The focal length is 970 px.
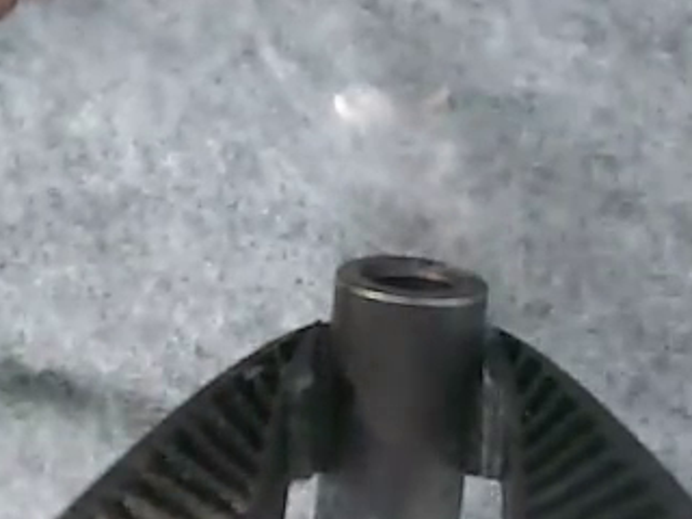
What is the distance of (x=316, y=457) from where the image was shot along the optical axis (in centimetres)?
11.7

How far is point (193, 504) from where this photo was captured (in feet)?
0.320

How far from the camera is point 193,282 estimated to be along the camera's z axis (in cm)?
13.7

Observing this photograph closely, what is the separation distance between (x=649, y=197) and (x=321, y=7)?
0.051m

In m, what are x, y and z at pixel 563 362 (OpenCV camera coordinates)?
(0.030, 0.014, 0.133)

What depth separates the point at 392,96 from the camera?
12.9cm

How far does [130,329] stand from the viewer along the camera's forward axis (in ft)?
0.458

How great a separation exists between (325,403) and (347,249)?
0.024 metres

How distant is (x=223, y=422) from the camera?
108 mm

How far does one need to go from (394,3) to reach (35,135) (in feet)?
0.169

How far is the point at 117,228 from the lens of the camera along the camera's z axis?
13.7 centimetres

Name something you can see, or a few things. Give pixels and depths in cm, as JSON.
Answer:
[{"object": "black sleeve", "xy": [401, 427], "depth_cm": 11.5}]

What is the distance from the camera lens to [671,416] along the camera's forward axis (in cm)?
13.2

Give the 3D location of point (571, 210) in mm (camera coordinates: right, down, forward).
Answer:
(30, -6, 129)

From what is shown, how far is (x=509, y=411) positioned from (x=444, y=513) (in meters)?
0.017
